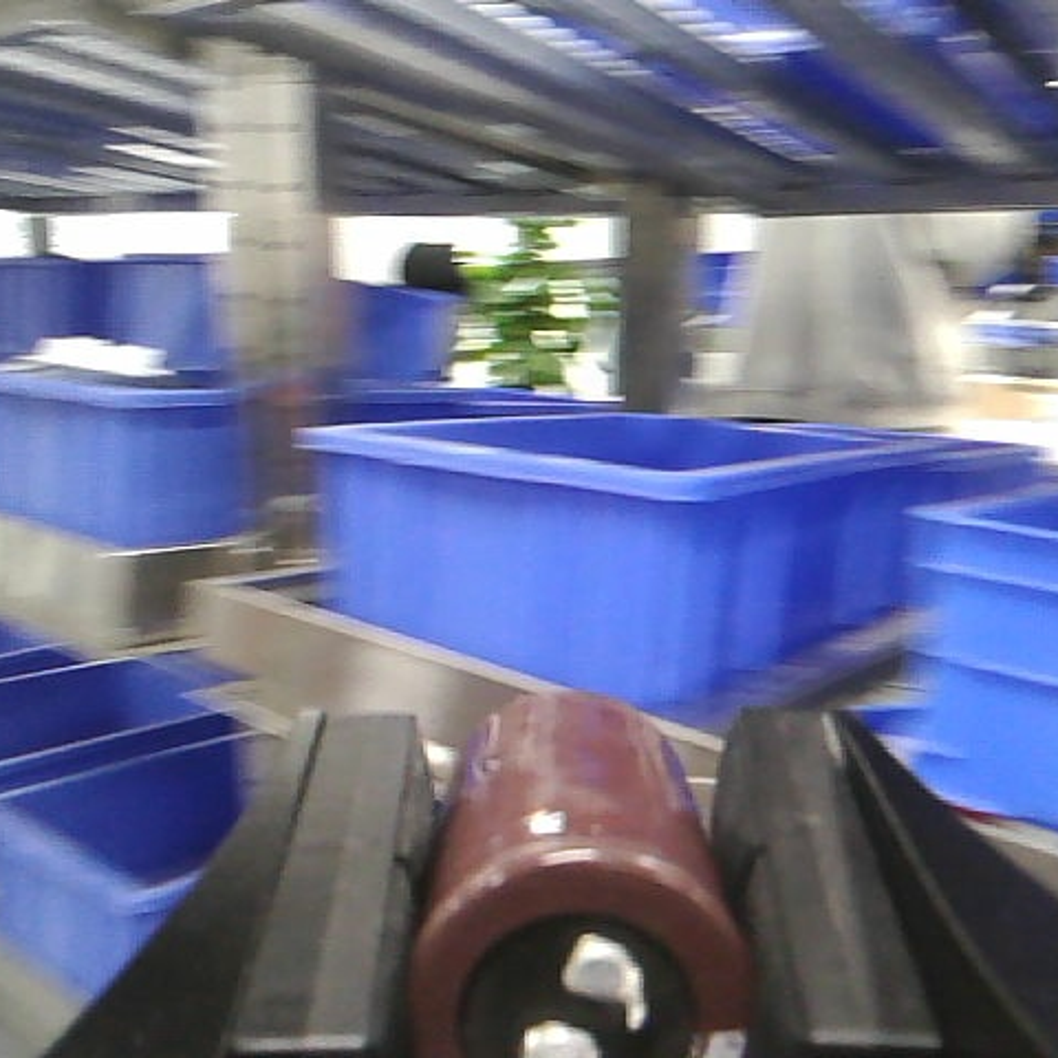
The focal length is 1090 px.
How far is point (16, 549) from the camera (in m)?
1.153
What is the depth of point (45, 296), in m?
1.872
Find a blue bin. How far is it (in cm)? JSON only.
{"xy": [644, 560], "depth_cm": 69.0}
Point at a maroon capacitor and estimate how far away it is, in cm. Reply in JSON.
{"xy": [569, 825], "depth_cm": 9.7}
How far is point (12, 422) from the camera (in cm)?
119.8
